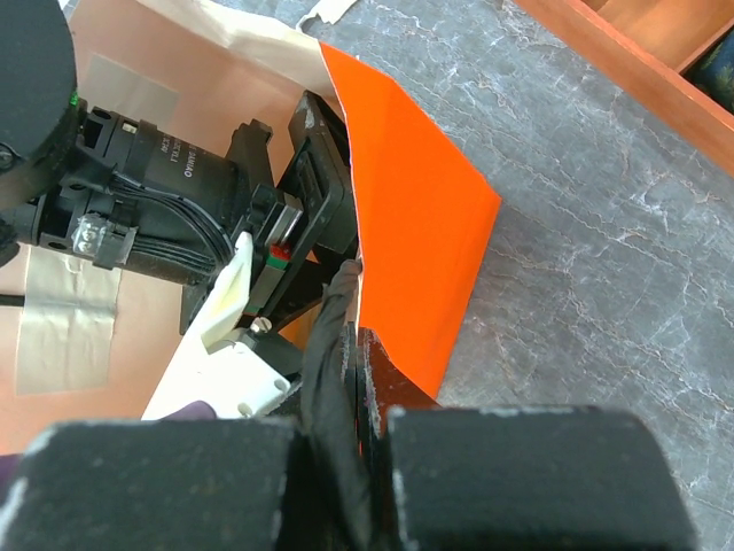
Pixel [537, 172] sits 35.6 centimeters from the camera.
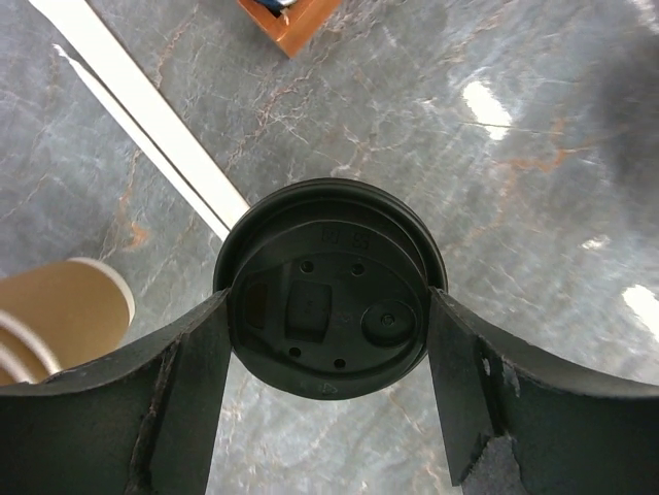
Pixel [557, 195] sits 24.0 centimeters from the camera.
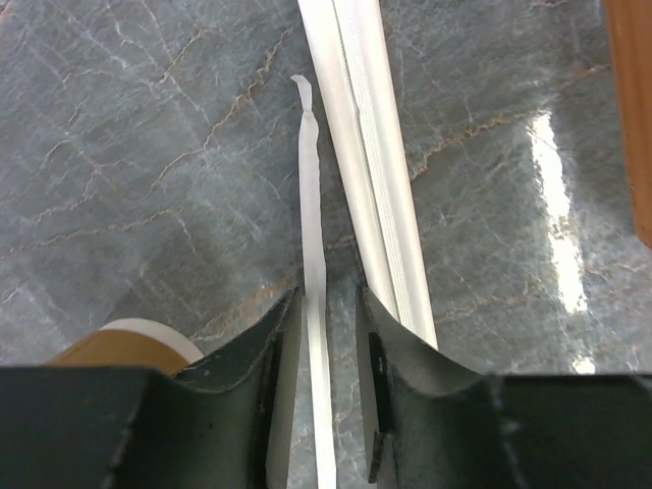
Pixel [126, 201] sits 15.0 centimeters from the camera.
